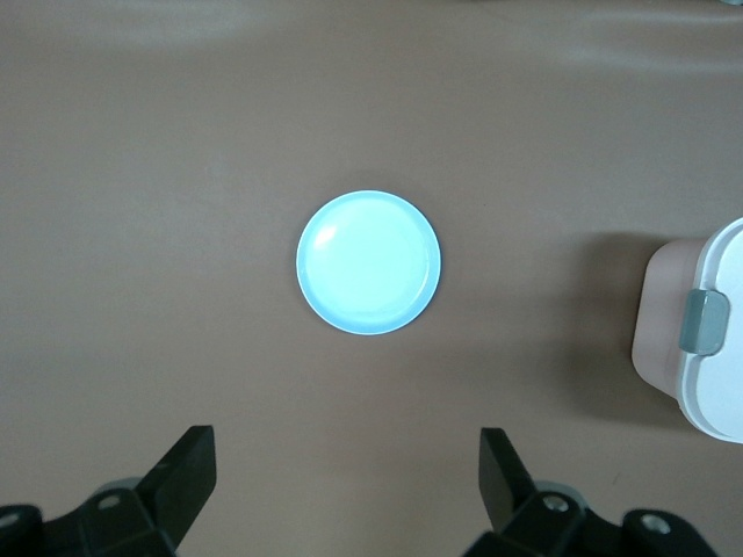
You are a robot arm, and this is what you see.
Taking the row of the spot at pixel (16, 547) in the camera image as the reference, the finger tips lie above it.
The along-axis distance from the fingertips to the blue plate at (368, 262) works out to 43.6 centimeters.
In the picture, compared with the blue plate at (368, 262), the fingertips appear lower.
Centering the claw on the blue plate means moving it 0.1 centimeters to the right and 5.1 centimeters up.
